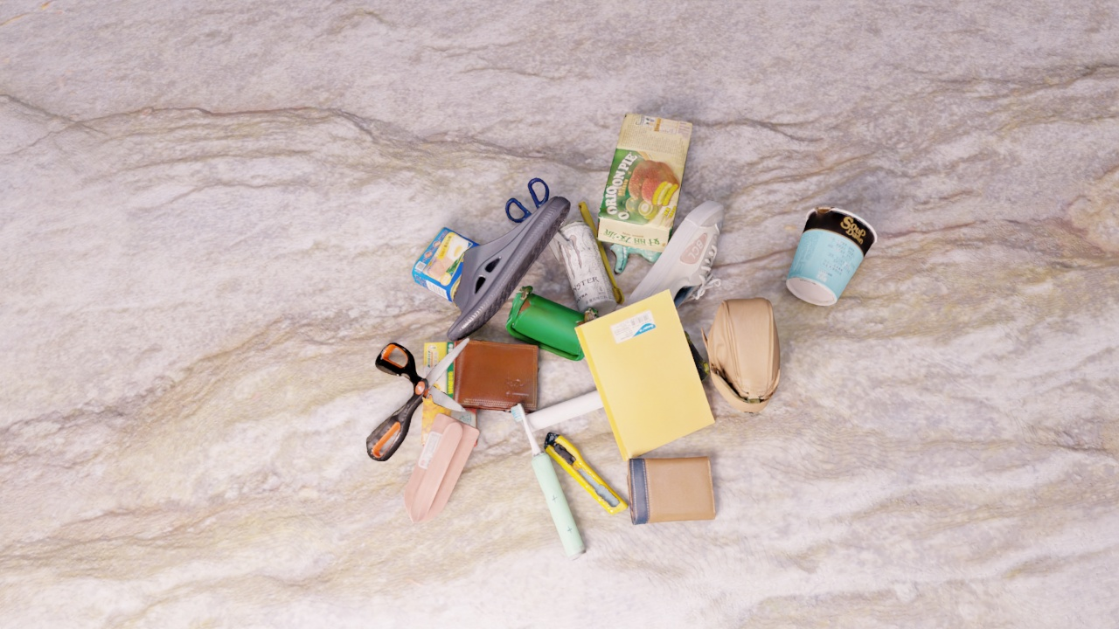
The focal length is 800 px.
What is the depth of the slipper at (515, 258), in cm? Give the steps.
Edge pixels: (555, 196), (450, 340)
Physical span across the line of sight: about 26.2 cm
Span in the image = sqrt((555 - 450)^2 + (340 - 196)^2) = 178 px
Depth = focal length * physical span / span in the image = 800 * 26.2 / 178 = 117.8 cm
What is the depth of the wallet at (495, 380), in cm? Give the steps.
Edge pixels: (454, 375), (537, 375)
Physical span across the line of sight: about 12.0 cm
Span in the image = 537 - 454 = 83 px
Depth = focal length * physical span / span in the image = 800 * 12.0 / 83 = 115.7 cm
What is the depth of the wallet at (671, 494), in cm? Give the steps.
Edge pixels: (629, 490), (713, 490)
Physical span across the line of sight: about 11.5 cm
Span in the image = 713 - 629 = 84 px
Depth = focal length * physical span / span in the image = 800 * 11.5 / 84 = 109.5 cm
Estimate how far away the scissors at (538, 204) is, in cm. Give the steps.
Edge pixels: (506, 202), (558, 257)
Physical span across the line of sight: about 11.7 cm
Span in the image = sqrt((558 - 506)^2 + (257 - 202)^2) = 76 px
Depth = focal length * physical span / span in the image = 800 * 11.7 / 76 = 123.2 cm
